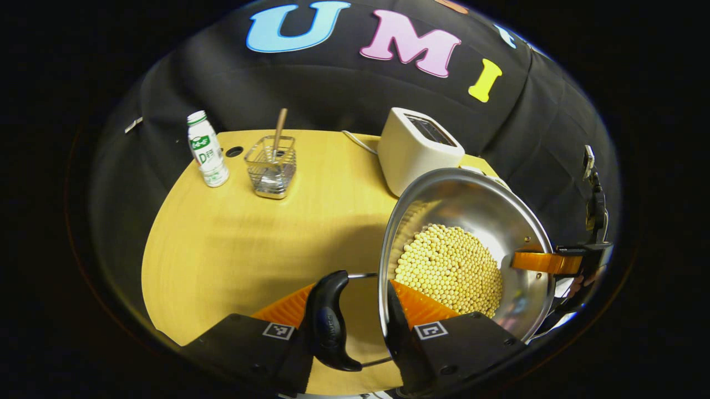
Compute the depth of pixel [466, 147] in camera coordinates. about 820 mm
So how far away from us is pixel [482, 247] in this picture? about 211 mm
What is the distance between the camera and pixel [490, 182]? about 203 mm
Depth reading at pixel [327, 173]? about 423 mm
checking depth order, pixel [417, 254] or pixel [320, 240] nearer the camera? pixel [417, 254]
